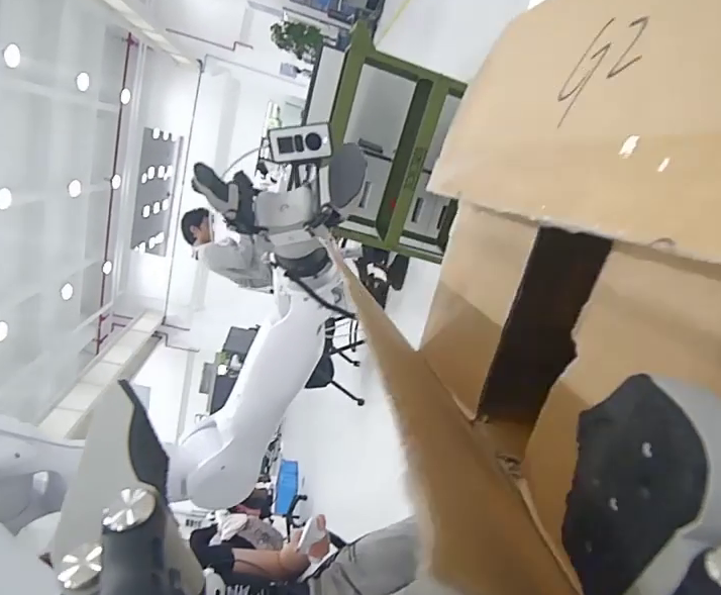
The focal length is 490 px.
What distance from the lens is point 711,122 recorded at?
12.6 cm

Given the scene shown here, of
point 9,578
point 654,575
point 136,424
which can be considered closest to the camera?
point 654,575

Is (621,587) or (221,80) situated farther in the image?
(221,80)

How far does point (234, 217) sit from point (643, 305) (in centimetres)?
37.0

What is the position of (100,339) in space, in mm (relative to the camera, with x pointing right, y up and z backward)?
(-3652, -595, -6854)

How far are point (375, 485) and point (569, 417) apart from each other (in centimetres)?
290.5

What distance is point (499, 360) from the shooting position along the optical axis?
0.270 meters

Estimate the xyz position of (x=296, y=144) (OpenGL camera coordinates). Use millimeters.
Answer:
(-68, 156, -520)

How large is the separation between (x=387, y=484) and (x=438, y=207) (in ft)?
5.162

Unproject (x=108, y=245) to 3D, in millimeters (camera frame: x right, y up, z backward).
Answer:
(-3465, 692, -6854)

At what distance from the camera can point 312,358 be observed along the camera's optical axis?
0.607 metres

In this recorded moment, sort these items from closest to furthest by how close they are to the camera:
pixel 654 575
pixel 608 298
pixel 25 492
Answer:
1. pixel 654 575
2. pixel 608 298
3. pixel 25 492

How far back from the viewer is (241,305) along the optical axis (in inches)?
249.22

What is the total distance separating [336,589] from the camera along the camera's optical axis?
1.036 metres

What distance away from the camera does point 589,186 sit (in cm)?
17.1

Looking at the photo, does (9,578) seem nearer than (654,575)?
No

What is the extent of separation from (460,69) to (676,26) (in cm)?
304.4

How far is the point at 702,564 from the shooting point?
0.057 metres

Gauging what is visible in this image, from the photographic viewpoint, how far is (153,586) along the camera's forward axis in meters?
0.069

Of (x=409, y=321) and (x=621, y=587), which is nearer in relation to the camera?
(x=621, y=587)

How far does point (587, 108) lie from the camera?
0.197 metres

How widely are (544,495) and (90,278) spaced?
7721 millimetres

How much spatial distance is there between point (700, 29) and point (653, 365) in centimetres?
10.1
